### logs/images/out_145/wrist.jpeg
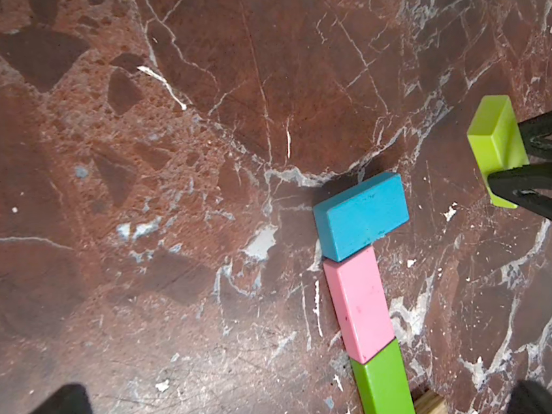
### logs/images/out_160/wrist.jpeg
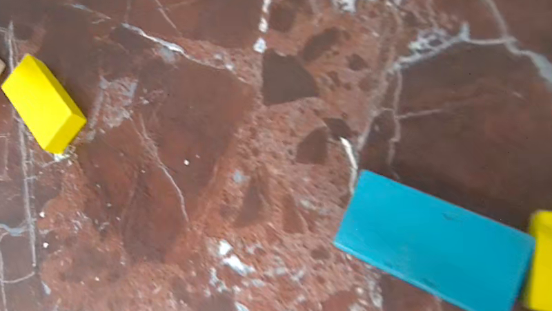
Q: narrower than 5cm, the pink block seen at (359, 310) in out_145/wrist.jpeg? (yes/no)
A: yes
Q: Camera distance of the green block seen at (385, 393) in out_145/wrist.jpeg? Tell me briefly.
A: Roughly 27.1cm.
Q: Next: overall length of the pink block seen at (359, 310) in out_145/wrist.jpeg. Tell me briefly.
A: I'd guess 6.1cm.
